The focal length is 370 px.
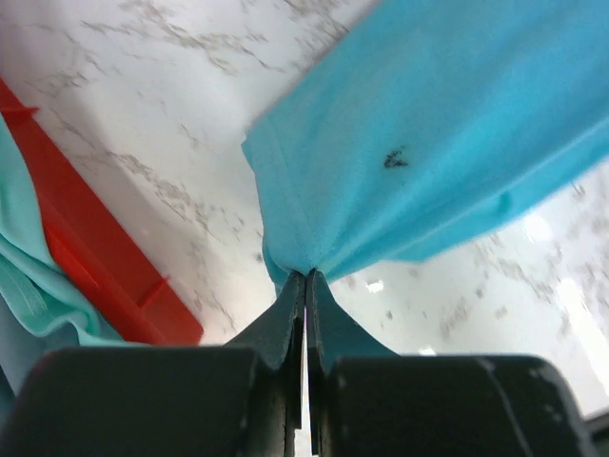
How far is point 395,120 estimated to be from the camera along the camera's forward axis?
19.0 centimetres

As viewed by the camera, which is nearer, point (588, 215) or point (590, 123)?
point (590, 123)

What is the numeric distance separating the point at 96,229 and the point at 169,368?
253 millimetres

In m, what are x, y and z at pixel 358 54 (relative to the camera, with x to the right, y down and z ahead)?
(0.027, -0.097, 0.205)

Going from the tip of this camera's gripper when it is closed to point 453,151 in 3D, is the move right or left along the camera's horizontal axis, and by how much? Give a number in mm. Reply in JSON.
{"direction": "right", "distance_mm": 75}

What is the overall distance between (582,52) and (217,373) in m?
0.25

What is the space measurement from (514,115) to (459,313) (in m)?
0.16

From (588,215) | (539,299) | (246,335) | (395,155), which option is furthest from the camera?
(539,299)

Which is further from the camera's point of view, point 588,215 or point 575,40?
point 588,215

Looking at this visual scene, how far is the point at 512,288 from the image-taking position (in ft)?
0.93

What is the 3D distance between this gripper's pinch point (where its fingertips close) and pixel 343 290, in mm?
150

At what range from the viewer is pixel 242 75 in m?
0.24

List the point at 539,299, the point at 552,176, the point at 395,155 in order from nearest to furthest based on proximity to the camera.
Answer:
the point at 395,155 → the point at 552,176 → the point at 539,299

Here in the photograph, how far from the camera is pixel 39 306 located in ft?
0.67

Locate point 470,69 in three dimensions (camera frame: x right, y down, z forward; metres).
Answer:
(0.084, -0.083, 0.193)

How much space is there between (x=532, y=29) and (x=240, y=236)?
22.1cm

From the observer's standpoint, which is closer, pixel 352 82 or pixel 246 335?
pixel 246 335

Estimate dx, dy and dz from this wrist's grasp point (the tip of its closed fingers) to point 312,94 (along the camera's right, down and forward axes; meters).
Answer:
(0.003, -0.094, 0.059)

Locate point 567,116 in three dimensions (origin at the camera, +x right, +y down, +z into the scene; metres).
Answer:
(0.141, -0.062, 0.201)

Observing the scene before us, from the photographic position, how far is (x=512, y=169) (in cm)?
20.5

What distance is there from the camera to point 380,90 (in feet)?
0.62

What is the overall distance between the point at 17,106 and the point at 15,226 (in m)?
0.11

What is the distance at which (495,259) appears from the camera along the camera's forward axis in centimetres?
27.7

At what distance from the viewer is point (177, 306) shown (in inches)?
11.50

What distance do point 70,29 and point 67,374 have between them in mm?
284

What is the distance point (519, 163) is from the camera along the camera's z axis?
205 millimetres

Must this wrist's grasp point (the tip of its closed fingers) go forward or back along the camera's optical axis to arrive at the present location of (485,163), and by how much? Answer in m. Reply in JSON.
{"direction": "forward", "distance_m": 0.051}
